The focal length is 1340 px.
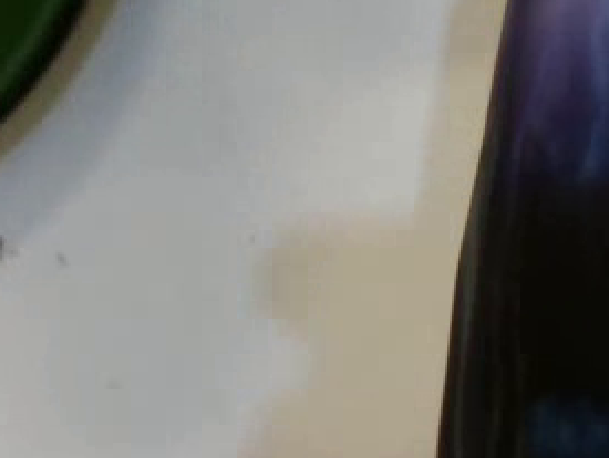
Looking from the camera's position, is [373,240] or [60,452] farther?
[60,452]

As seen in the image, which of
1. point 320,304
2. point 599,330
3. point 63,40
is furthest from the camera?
point 320,304

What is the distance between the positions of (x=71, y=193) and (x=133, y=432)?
0.066 metres

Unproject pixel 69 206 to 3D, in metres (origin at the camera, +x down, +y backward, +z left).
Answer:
(-0.006, -0.351, 0.061)

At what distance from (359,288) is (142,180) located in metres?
0.063

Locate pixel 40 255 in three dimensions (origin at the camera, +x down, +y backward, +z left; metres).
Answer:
(0.007, -0.355, 0.070)

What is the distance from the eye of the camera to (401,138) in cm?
33.2

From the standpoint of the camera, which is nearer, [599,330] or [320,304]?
[599,330]

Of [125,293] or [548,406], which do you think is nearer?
[548,406]

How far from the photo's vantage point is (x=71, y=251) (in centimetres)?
35.3

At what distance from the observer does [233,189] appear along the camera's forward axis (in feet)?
1.123

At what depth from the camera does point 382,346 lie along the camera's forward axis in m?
0.341

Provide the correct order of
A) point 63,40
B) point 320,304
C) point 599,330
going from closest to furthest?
point 599,330
point 63,40
point 320,304

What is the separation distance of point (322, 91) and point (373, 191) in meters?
0.028

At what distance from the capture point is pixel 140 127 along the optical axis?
1.130 ft

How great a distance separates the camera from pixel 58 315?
0.357 meters

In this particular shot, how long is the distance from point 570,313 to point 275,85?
188 millimetres

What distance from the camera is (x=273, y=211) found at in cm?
34.1

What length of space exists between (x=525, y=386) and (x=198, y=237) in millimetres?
195

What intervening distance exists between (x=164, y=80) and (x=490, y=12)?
8.3cm

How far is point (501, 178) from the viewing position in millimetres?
163

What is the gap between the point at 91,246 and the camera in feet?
1.154

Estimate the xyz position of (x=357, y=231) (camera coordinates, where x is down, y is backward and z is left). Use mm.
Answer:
(1, -338, -13)
